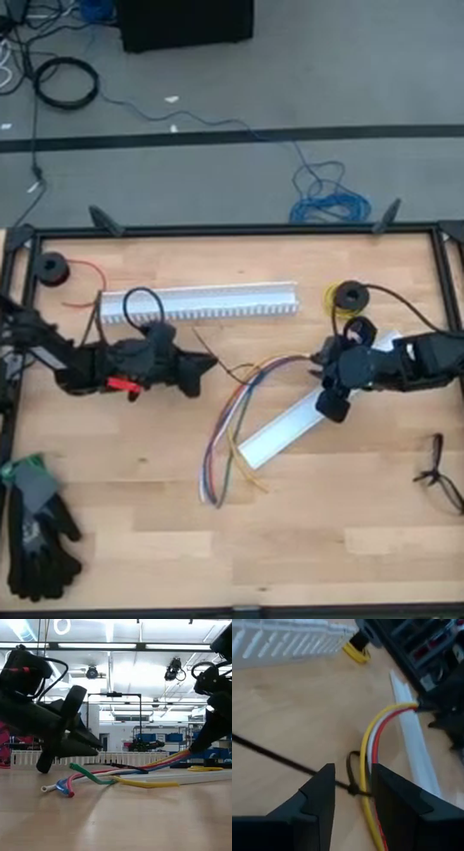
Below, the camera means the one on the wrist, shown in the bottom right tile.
- How far from the surface at (x=365, y=838) is the black ziptie near (x=244, y=741)?
a. 33.7cm b. 18.4cm c. 10.1cm d. 5.5cm
- c
- which is nearer, the surface at (x=410, y=681) or the black ziptie near (x=244, y=741)
a. the surface at (x=410, y=681) b. the black ziptie near (x=244, y=741)
- b
- How far from the surface at (x=303, y=746) is the surface at (x=328, y=641)?
a. 12.4cm b. 8.6cm c. 18.0cm d. 6.0cm
- a
- Work out how far the surface at (x=303, y=746) is from the camera's viewpoint.
a. 7.3cm b. 14.3cm c. 3.7cm
- b
- Is the surface at (x=365, y=838) farther from the camera than the surface at (x=341, y=752), or is it the other way around?
a. the surface at (x=341, y=752) b. the surface at (x=365, y=838)
- a
- Along the viewing direction, how far away is the surface at (x=281, y=687)?
a. 3.6cm b. 15.5cm c. 32.2cm d. 7.4cm
- b
